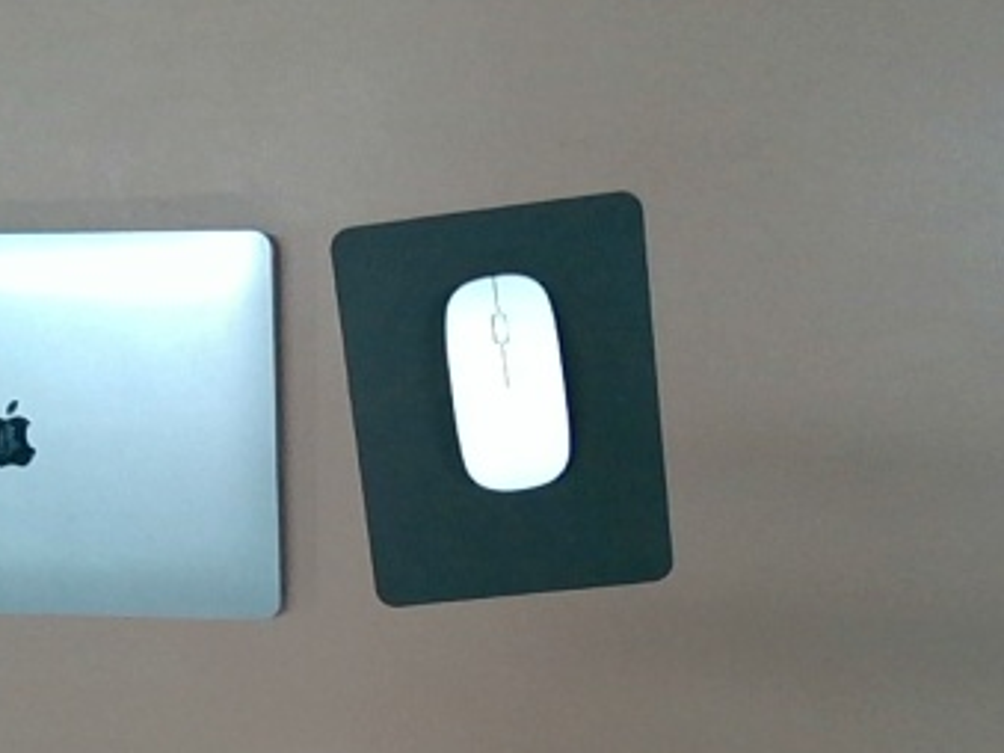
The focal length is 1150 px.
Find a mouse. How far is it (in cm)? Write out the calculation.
Pixel: (507, 377)
Edge pixels: (494, 278), (521, 490)
Size in pixels = √((521 − 494)² + (490 − 278)²) = 214 px
Actual size ≈ 11.2 cm
Distance from the camera = focal length × actual size ÷ size in pixels = 1150 × 11.2 ÷ 214 = 60.2 cm
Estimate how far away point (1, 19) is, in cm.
60.2
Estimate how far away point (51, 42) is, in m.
0.602
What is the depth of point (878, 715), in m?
0.638
